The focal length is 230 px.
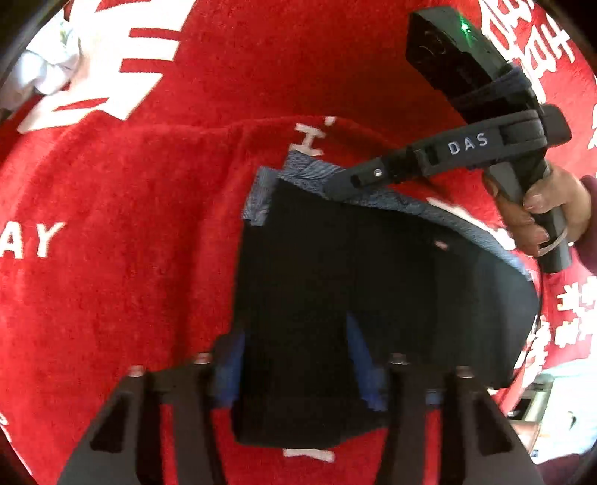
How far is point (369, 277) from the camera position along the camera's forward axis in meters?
0.15

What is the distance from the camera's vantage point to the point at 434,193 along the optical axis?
0.19 m

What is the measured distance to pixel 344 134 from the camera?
6.13 inches

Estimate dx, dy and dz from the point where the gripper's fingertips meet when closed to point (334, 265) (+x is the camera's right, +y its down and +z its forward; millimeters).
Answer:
(22, -27, 10)

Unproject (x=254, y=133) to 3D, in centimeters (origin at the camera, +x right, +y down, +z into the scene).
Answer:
(-3.0, -8.1, 14.0)

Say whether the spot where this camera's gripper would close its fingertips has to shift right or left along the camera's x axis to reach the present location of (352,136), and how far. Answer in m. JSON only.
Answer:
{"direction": "right", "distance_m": 0.041}

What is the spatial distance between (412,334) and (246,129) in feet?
0.61

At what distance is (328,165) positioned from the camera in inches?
5.75

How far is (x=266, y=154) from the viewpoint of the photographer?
14.4 centimetres

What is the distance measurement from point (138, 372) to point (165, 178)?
0.11 m

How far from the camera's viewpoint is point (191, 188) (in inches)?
4.96

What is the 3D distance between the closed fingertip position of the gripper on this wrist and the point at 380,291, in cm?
5.7

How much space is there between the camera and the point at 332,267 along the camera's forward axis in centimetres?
14.0

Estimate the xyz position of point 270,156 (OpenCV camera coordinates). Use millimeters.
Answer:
(-19, -65, 145)

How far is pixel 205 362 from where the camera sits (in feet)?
0.25

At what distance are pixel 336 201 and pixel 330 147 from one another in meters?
0.04

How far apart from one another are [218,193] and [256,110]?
74 mm

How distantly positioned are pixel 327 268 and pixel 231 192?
0.245 ft

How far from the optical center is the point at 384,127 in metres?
0.16

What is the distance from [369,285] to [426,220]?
0.09 m

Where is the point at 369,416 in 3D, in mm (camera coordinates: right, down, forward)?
(46, 107, 117)
